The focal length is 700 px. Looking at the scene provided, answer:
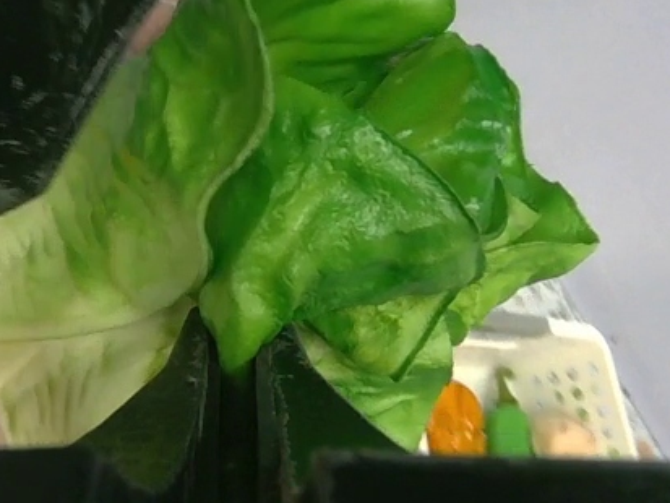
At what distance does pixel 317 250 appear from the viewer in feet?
0.388

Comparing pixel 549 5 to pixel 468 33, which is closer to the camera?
pixel 549 5

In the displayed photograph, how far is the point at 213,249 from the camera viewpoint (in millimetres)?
119

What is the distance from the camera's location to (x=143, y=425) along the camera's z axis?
0.267 ft

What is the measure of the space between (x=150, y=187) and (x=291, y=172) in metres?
0.030

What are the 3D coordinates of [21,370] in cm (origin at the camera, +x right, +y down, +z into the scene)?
(-6.8, 2.6, 14.5)

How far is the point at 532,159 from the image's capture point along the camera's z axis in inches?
27.06

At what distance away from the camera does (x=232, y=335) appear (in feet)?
0.374

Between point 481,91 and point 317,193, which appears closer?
point 317,193

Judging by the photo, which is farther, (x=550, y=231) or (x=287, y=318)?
(x=550, y=231)

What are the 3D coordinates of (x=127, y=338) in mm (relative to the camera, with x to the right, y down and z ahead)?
(-41, 17, 135)

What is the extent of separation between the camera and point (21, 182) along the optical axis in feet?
0.382

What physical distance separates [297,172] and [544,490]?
88 millimetres

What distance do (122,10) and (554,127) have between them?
2.003ft

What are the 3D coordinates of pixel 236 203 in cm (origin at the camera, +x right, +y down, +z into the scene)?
(-1.7, -0.8, 11.8)

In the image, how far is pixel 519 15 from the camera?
2.110 feet

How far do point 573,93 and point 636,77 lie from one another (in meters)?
0.053

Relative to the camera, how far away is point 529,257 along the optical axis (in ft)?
0.550

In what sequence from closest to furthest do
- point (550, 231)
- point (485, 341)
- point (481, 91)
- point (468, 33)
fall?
point (481, 91) → point (550, 231) → point (485, 341) → point (468, 33)

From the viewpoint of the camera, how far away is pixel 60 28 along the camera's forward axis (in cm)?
9.8

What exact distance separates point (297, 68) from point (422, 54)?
25 mm

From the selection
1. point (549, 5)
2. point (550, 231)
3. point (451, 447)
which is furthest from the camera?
point (549, 5)

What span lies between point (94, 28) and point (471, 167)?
0.073 metres
